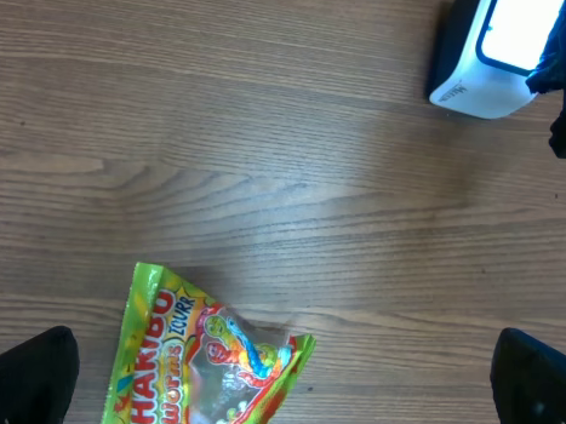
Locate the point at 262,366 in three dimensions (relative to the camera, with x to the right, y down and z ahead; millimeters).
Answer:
(-17, 124, 317)

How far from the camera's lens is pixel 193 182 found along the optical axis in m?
0.36

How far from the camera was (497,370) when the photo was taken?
3.41 inches

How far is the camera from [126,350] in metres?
0.34

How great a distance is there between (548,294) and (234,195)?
360 millimetres

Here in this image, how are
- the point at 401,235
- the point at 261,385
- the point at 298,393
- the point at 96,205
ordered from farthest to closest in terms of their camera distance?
the point at 401,235 > the point at 298,393 > the point at 96,205 > the point at 261,385

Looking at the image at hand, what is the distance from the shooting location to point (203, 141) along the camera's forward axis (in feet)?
1.20

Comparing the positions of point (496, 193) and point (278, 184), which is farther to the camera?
point (496, 193)

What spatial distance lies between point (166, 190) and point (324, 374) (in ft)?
0.76

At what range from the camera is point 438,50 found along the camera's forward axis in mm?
415

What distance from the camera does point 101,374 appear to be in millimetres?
341

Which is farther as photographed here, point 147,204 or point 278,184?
point 278,184

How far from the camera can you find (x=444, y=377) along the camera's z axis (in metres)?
0.41

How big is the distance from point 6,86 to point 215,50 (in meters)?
0.18

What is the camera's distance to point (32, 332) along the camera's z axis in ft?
1.09

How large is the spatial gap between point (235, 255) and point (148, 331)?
0.329ft

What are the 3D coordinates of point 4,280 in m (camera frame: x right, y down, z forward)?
(-0.236, 0.058, 0.329)

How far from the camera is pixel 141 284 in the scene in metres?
0.35

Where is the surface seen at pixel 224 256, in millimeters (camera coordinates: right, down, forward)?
(-54, 41, 366)

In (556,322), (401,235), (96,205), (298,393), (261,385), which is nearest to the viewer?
(261,385)

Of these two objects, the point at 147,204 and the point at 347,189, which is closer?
the point at 147,204

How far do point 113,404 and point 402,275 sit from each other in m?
0.29

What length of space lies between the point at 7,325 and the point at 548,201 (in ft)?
1.80
